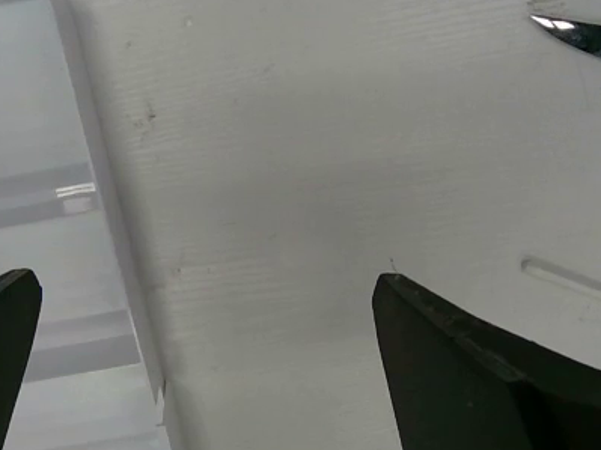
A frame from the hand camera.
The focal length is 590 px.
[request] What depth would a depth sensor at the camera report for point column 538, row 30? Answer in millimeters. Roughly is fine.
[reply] Close to 294 millimetres.
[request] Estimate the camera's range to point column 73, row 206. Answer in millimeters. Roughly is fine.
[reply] Roughly 281 millimetres from the viewpoint.
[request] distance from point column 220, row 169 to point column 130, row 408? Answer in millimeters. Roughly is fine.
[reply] Best guess: 146 millimetres.
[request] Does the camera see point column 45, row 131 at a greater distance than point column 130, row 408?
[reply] No.
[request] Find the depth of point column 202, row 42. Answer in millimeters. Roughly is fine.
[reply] Estimated at 269 millimetres.
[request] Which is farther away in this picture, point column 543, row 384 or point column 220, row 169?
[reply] Point column 220, row 169 is farther.
